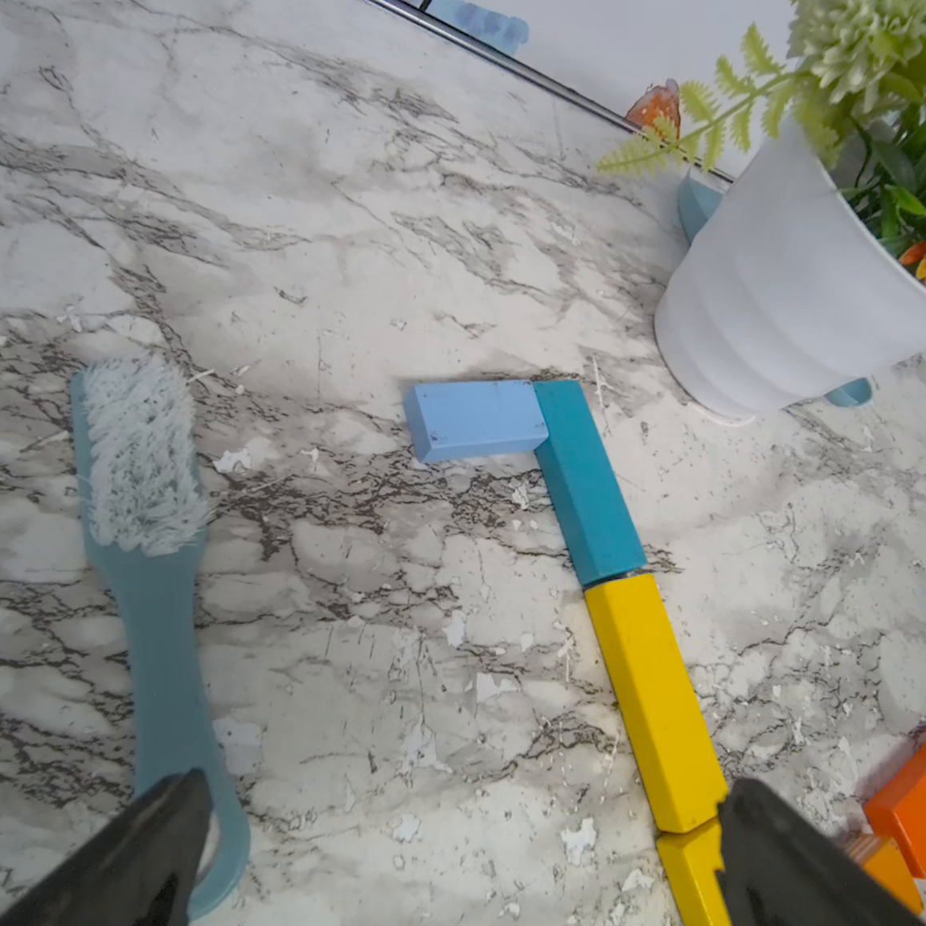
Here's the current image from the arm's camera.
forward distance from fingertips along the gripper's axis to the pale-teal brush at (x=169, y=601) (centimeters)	7.4
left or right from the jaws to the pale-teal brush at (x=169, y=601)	left
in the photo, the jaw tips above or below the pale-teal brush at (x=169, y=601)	below
